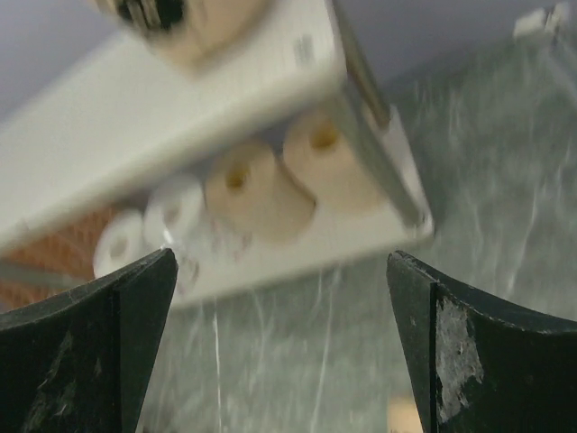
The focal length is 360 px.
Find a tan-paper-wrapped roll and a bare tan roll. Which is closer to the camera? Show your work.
Tan-paper-wrapped roll: at (253, 193), depth ≈ 43.3 cm
Bare tan roll: at (185, 31), depth ≈ 22.4 cm
Compare the depths: 22.4 < 43.3
Closer: bare tan roll
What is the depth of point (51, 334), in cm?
6.9
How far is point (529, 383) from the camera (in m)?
0.06
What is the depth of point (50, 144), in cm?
34.8
